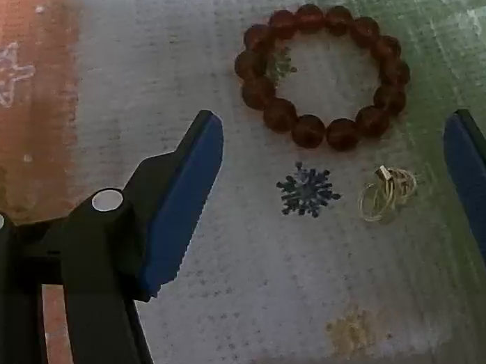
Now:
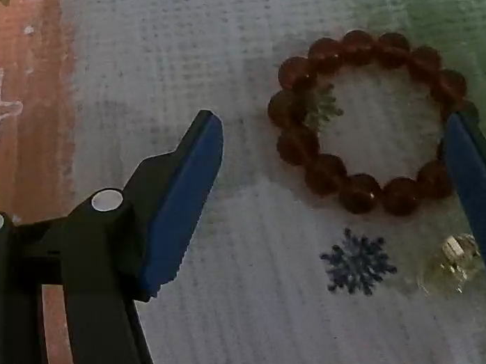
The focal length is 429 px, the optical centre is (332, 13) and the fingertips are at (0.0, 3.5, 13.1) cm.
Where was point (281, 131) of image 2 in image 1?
[245, 81]
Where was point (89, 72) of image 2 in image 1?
[91, 41]
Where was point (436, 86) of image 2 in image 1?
[375, 49]
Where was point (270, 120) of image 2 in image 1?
[236, 74]
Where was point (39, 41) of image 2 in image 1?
[48, 18]
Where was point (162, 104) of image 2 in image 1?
[152, 64]
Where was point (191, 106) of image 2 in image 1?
[176, 66]
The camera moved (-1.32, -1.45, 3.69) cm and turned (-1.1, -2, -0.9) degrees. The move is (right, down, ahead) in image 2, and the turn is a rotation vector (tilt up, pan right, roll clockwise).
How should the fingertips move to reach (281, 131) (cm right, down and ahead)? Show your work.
Same point in image 1: (245, 81)
Lens distortion: small
With the camera's turn undone = (245, 81) rotated by (1.1, 2, 0.9) degrees = (260, 71)
Shift in y = 71 - 131 = -60 px
Pixels from centre = 71 - 13 = 58 px
Depth = (focal length * move down - pixels from centre * move ahead) / shift = (429 * (-1.45) - 58 * 3.69) / (-60) = (-622.05 - 214.02) / (-60) = -836.07 / (-60) = 13.9 cm
Right of the camera = (x - centre x) * depth / focal length = (281 - 332) * 13.9 / 429 = -1.7 cm
Down from the camera = (y - centre y) * depth / focal length = (131 - 13) * 13.9 / 429 = 3.8 cm
From the fingertips = (right, down, depth) - fingertips = (-1.7, 3.8, 13.9) - (0.0, 3.5, 13.1) = (-1.7, 0.3, 0.8) cm
Between the fingers? maybe
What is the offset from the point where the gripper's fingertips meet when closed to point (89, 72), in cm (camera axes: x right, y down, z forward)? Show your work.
Same point in image 1: (91, 41)
Lens distortion: too large to triangulate
Depth by eye: about 13.8 cm
Right of the camera: about -8.9 cm
Down from the camera: about 2.2 cm
From the fingertips = (right, down, depth) - fingertips = (-8.9, 2.2, 13.8) - (0.0, 3.5, 13.1) = (-8.9, -1.3, 0.7) cm
Between the fingers? no
